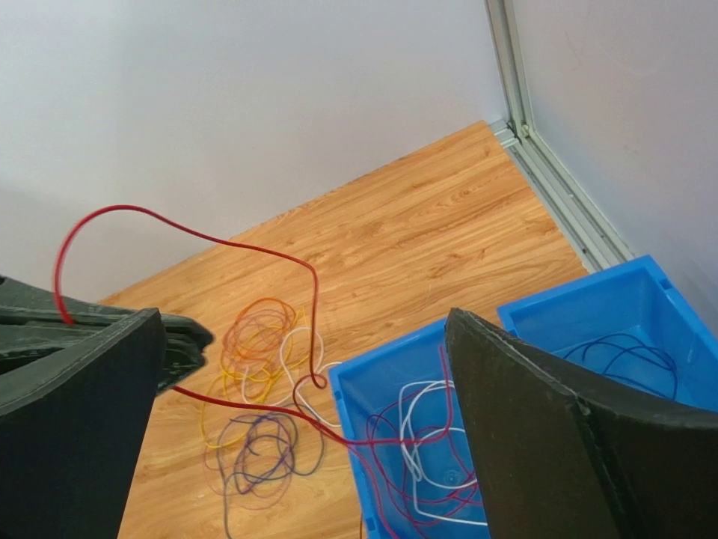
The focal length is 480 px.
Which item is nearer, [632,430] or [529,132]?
[632,430]

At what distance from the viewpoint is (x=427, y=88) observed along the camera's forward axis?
0.81m

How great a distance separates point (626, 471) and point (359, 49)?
0.76m

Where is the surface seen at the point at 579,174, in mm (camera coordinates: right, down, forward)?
(325, -142, 755)

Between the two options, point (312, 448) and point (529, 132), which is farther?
point (529, 132)

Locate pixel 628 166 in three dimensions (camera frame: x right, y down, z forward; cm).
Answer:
(30.2, -11.6, 57.7)

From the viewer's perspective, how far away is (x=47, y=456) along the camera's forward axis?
7.9 centimetres

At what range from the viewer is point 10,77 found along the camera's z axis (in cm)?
65.1

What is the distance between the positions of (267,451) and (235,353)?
18.4 centimetres

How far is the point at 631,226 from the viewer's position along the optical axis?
645mm

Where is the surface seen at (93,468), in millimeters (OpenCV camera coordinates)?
(-56, 42, 96)

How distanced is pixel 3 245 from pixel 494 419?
1.04 m

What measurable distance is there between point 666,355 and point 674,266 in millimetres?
108

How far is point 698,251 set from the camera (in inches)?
20.03

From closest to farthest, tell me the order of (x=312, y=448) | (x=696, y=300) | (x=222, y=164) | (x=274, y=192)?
(x=696, y=300) → (x=312, y=448) → (x=222, y=164) → (x=274, y=192)

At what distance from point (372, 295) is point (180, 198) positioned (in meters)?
0.41

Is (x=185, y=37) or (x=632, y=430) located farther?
(x=185, y=37)

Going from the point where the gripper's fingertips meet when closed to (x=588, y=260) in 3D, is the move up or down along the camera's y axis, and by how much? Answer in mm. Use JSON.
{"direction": "up", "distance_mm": 29}

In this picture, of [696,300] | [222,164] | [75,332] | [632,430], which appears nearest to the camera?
[632,430]

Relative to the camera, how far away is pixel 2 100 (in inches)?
26.41

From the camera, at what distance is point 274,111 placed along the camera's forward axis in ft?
2.56

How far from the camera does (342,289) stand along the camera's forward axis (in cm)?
77.1

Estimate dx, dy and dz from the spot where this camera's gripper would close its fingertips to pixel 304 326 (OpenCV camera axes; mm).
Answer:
(-70, 72, 606)

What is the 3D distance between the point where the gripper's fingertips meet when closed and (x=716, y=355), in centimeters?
41.8

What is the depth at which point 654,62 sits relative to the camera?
437 millimetres

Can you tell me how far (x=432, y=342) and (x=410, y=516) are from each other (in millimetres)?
192

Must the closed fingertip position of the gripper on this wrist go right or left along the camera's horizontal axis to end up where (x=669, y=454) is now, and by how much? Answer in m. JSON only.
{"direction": "right", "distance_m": 0.055}
